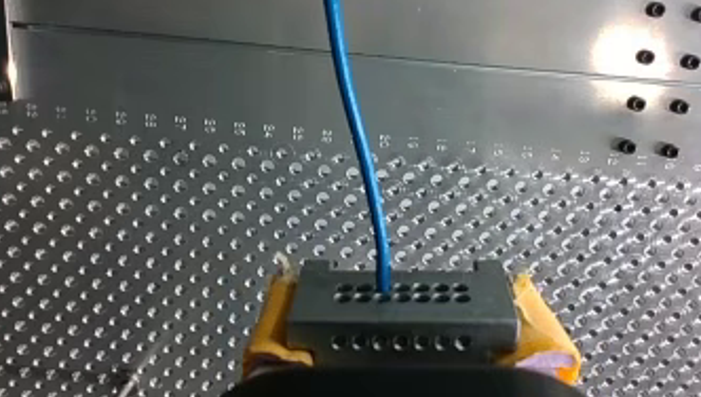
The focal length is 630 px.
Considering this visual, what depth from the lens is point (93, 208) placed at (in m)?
0.47

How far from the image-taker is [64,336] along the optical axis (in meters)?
0.50

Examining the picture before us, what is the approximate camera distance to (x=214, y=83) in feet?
1.43

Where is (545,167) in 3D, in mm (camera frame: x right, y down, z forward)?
(137, -21, 438)

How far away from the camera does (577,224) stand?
0.45 metres

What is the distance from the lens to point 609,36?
0.41 metres

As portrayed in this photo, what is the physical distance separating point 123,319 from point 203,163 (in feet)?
0.46

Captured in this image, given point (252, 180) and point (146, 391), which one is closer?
point (252, 180)

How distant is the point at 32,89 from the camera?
44.2cm

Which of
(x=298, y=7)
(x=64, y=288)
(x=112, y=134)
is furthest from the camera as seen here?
(x=64, y=288)

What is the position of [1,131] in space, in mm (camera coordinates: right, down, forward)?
(-238, -45, 452)

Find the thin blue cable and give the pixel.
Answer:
(355, 127)

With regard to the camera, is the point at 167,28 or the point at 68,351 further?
the point at 68,351

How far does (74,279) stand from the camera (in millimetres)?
484

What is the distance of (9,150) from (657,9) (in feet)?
1.46

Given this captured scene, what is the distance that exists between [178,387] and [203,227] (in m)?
0.14

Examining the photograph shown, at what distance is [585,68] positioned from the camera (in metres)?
0.42

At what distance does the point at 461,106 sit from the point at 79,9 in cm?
25.7
